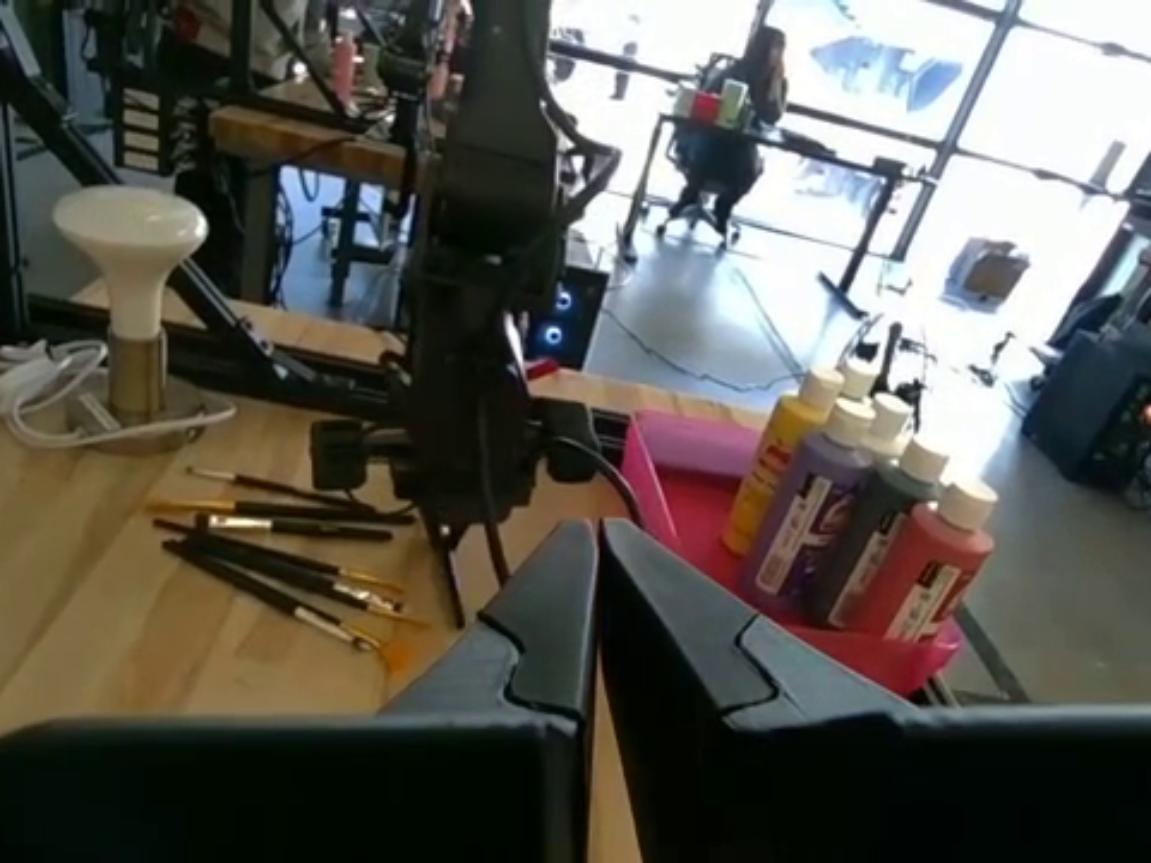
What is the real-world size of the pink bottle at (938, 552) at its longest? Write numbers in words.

Eleven centimetres

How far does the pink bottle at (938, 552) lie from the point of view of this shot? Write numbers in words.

Forty-six centimetres

